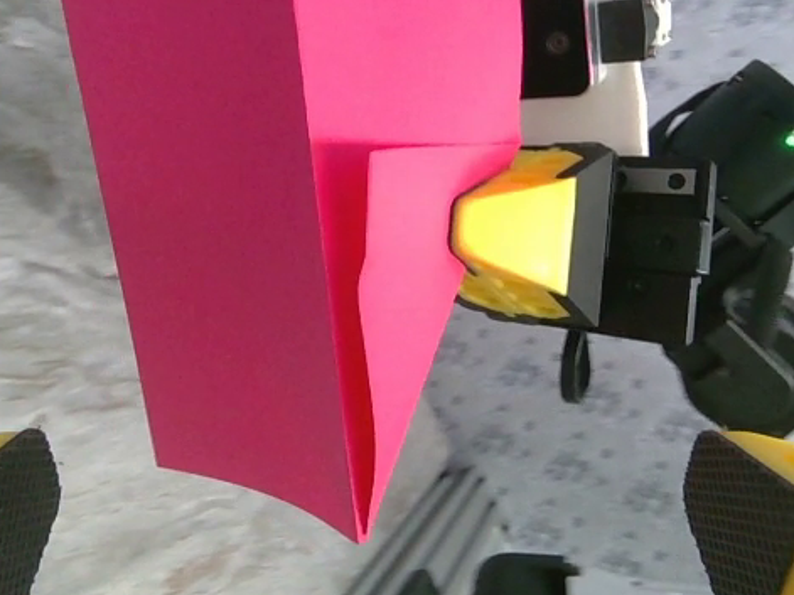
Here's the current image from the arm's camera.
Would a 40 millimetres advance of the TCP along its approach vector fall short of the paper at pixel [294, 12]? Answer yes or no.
Yes.
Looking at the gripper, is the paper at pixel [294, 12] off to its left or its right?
Going by the photo, left.
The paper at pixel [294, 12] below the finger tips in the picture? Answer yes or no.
No.
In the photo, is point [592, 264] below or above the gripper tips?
In the photo, point [592, 264] is above the gripper tips.
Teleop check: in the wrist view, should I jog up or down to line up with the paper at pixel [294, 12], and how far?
Go 50 millimetres up.
